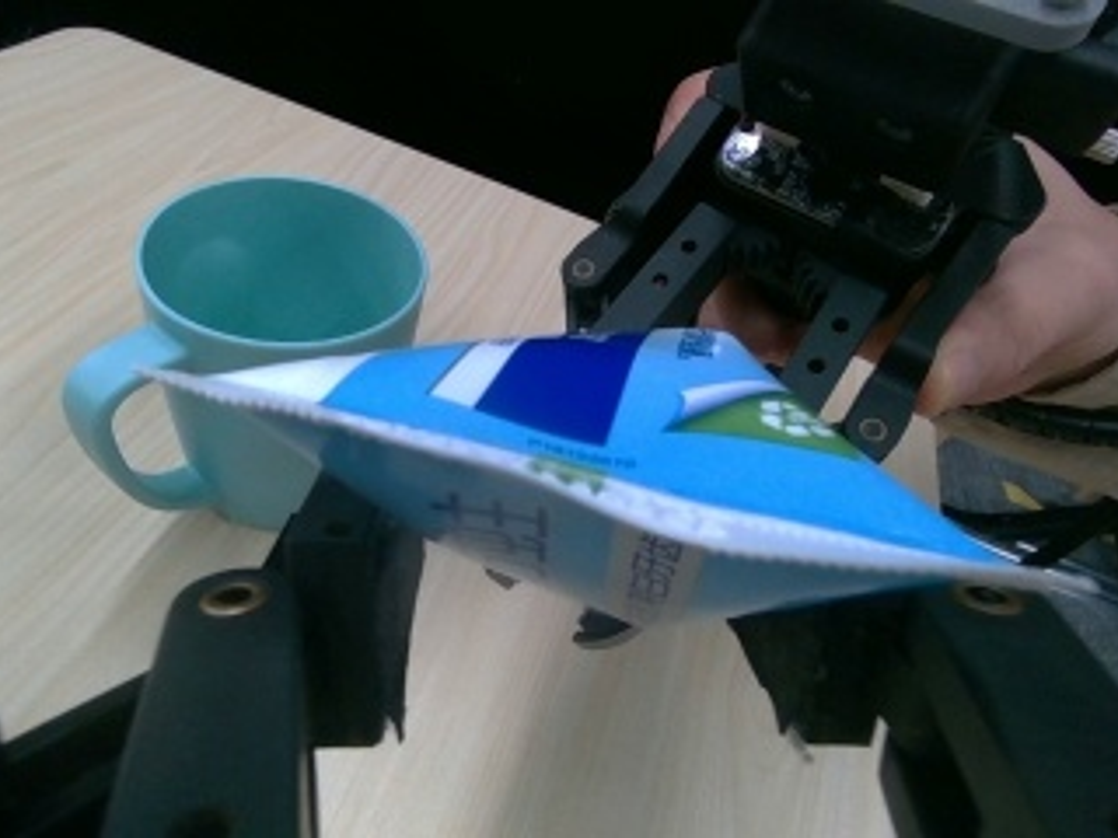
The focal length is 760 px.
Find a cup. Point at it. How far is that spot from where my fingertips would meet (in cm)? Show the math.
Where the fingertips would meet: pixel (557, 469), depth ≈ 11.4 cm
Cup: pixel (277, 270), depth ≈ 27.9 cm
Ahead = object depth - fingertip depth = 27.9 - 11.4 = 16.5 cm
Right of the fingertips ≈ -8.9 cm
Down from the fingertips ≈ -6.2 cm
Total distance = √(ahead² + right² + down²) = √(16.5² + (-8.9)² + (-6.2)²) = 19.7 cm
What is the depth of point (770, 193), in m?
0.17
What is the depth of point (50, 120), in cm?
42.8
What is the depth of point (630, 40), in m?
0.64
